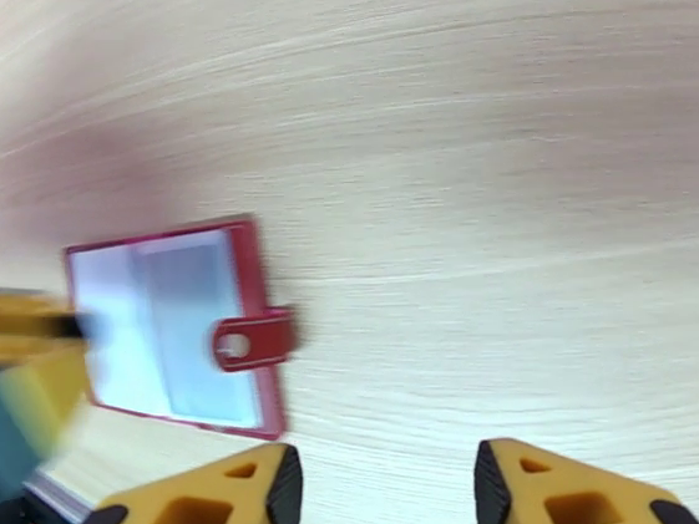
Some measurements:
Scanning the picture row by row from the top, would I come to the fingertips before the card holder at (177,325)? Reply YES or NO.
NO.
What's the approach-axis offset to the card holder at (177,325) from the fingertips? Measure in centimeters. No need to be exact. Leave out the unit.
13
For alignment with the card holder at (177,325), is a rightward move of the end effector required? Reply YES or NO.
NO.
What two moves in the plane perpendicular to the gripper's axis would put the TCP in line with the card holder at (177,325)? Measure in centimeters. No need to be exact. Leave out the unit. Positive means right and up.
(-10, -8)
